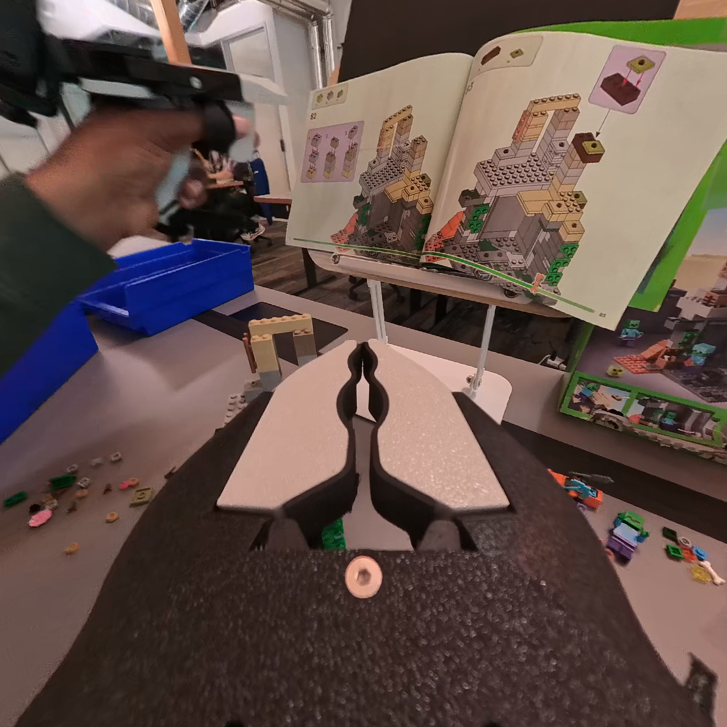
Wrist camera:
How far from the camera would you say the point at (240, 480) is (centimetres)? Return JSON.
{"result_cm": 6.9}
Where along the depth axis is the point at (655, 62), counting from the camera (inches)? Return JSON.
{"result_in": 7.9}
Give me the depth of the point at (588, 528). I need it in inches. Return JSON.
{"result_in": 2.4}
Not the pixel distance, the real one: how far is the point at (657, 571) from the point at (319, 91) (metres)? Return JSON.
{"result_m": 0.558}
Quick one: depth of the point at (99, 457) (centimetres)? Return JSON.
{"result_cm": 33.4}
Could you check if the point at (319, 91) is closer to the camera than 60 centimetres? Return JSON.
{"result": true}
